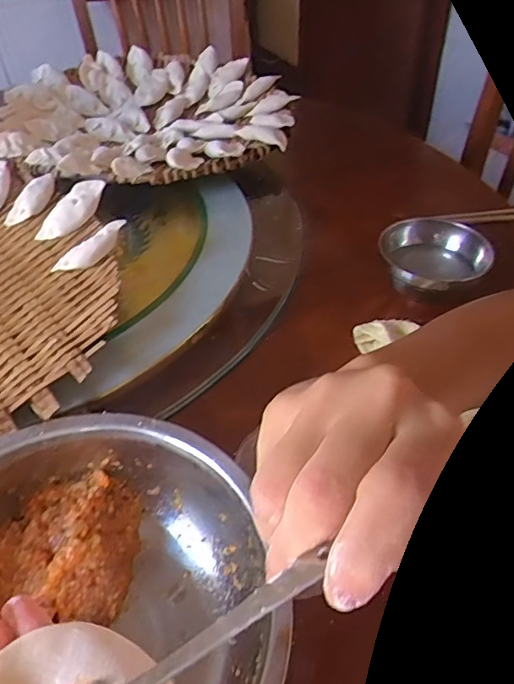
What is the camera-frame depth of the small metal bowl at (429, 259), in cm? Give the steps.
Edges: (379, 253), (494, 253)
True span parallel to the image plane ≈ 11.8 cm
Apparent span = 494 − 379 = 115 px
Focal length ≈ 530 px
Distance = focal length × true span / apparent span = 530 × 11.8 / 115 = 54.4 cm
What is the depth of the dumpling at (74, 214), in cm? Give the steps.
Edges: (101, 180), (43, 241)
True span parallel to the image plane ≈ 8.6 cm
Apparent span = √((101 − 43)² + (241 − 180)²) = 84 px
Distance = focal length × true span / apparent span = 530 × 8.6 / 84 = 54.3 cm
